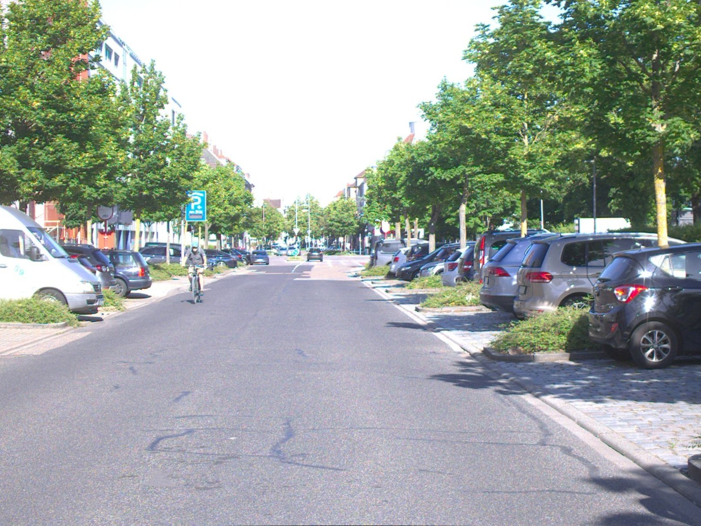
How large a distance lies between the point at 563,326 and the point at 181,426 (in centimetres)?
891

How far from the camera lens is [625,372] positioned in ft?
58.9

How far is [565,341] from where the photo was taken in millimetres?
20273

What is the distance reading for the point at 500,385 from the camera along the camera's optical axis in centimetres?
1681

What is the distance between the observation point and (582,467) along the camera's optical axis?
35.1 feet

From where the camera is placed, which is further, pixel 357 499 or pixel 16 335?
pixel 16 335

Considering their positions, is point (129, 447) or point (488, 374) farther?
point (488, 374)

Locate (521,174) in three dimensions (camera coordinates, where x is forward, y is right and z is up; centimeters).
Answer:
(3478, 396, 204)

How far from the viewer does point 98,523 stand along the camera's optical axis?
8459mm

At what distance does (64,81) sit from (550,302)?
15897 mm

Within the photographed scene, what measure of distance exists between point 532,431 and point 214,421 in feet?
9.07

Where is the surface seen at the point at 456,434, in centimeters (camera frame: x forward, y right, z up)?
(1249, 89, -141)

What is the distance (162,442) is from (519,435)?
116 inches

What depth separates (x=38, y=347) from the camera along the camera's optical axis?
2385cm

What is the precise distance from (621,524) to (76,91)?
29041 millimetres

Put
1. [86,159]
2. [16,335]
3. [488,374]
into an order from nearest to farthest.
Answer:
[488,374]
[16,335]
[86,159]

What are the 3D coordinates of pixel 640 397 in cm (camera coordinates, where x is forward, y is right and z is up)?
(1497, 289, -133)

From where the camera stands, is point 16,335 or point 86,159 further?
point 86,159

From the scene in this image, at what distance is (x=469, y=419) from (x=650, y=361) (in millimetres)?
5237

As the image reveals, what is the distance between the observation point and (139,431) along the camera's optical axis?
1232 cm

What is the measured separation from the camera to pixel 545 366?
19331 millimetres

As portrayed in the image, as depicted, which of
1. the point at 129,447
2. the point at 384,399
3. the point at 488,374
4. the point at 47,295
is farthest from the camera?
the point at 47,295

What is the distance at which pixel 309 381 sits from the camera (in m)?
16.6
